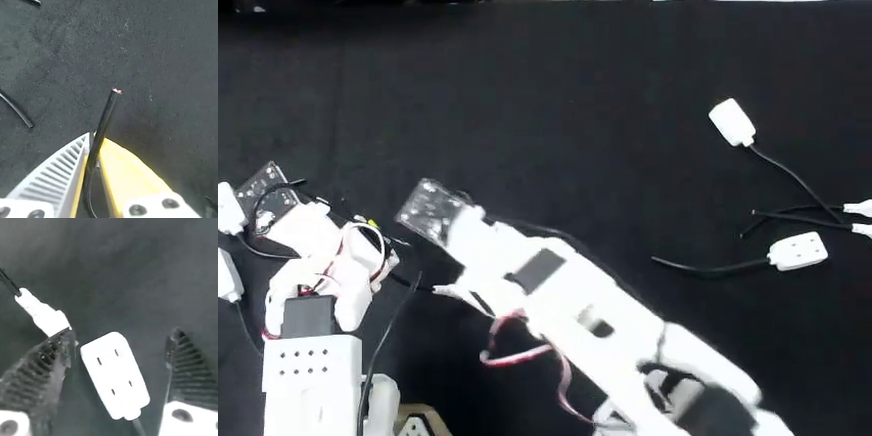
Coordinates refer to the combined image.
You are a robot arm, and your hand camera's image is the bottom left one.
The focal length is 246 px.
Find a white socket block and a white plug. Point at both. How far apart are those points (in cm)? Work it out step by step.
White socket block: pixel (114, 374), depth ≈ 16.8 cm
White plug: pixel (43, 314), depth ≈ 16.0 cm
Difference in the image plane ≈ 6.3 cm
Depth difference = 16.8 - 16.0 = 0.8 cm
Total distance = √(difference in the image plane² + depth difference²) = √(6.3² + 0.8²) = 6.4 cm
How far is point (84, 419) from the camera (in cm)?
17.1
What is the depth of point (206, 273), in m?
0.184
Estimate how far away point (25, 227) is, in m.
0.171
